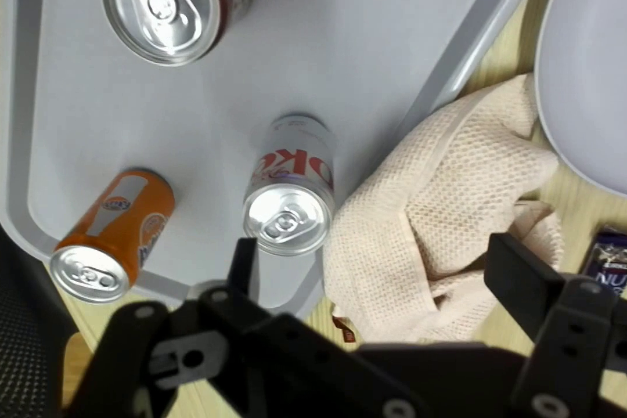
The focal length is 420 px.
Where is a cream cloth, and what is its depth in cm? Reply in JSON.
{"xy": [417, 221], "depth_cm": 34.8}
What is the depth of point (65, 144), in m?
0.354
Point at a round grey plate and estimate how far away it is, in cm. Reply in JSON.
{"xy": [597, 74], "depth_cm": 29.1}
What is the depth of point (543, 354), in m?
0.081
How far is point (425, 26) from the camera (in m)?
0.282
